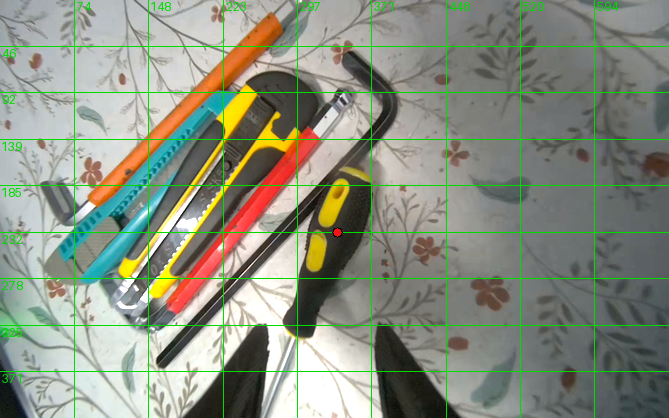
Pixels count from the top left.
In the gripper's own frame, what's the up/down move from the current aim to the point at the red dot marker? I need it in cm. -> Up by 2.8 centimetres.
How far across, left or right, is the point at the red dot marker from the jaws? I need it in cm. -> Right by 0.8 centimetres.
